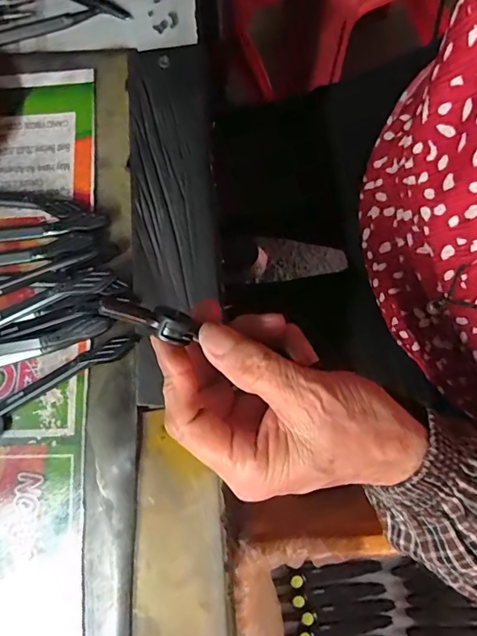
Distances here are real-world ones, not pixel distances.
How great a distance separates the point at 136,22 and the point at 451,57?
207 millimetres

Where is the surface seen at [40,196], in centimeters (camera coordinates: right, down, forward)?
(-12.4, -7.6, 29.6)

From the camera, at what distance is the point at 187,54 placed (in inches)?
12.12

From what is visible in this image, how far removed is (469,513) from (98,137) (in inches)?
11.85

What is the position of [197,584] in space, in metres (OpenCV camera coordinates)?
(-0.023, 0.145, 0.259)

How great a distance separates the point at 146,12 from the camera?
0.324m

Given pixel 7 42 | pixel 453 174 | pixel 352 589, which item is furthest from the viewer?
pixel 352 589

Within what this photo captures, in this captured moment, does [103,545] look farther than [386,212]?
No

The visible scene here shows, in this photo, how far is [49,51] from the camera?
1.059 ft

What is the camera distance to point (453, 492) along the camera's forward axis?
0.734ft

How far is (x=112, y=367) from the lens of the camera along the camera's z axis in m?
0.279

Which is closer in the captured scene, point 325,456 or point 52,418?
point 325,456

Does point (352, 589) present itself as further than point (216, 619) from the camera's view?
Yes

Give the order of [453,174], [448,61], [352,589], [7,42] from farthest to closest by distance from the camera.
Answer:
[352,589]
[7,42]
[453,174]
[448,61]

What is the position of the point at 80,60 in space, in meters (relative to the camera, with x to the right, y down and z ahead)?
(-0.107, -0.174, 0.318)

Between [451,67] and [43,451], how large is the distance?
0.308m

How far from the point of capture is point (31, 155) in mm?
308

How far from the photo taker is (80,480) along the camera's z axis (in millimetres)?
268

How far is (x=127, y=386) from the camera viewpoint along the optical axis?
0.908ft

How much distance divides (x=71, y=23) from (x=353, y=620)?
649 millimetres

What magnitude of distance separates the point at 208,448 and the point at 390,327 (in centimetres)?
25.4

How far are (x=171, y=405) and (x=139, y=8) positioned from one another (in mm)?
279

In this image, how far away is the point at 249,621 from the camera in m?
0.396
